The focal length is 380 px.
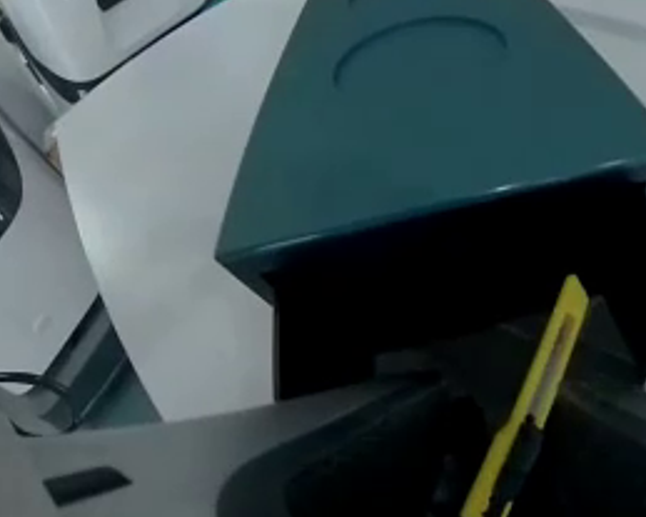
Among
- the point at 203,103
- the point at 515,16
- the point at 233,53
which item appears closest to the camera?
the point at 515,16

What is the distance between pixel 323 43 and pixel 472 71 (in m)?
0.09

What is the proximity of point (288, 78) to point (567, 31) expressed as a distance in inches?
5.07

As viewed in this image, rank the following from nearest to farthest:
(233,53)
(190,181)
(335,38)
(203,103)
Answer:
(335,38) → (190,181) → (203,103) → (233,53)

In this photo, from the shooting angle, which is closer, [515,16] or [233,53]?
[515,16]

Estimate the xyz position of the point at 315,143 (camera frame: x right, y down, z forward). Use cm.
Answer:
(-0.4, -4.0, 13.6)

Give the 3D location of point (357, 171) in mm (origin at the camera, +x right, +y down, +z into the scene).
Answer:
(10, -27, 119)

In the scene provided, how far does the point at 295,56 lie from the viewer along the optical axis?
0.18 metres

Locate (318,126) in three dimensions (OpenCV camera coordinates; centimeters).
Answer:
(-0.4, -4.8, 14.1)

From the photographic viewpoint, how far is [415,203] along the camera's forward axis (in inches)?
4.04

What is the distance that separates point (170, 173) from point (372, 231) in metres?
0.27

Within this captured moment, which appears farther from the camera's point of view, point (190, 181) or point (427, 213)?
point (190, 181)

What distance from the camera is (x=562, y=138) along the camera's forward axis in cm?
9.0

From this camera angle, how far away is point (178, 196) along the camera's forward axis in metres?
0.31

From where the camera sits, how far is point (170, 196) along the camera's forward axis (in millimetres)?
313

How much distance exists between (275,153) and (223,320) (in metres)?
0.11

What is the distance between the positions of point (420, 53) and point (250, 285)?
0.11 m

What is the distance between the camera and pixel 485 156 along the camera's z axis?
3.94 inches

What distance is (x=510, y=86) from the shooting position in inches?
4.37

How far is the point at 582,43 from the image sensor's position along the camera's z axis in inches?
4.21

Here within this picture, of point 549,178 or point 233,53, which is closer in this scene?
point 549,178

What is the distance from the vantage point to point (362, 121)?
5.21 inches

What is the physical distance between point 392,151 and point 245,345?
5.24 inches
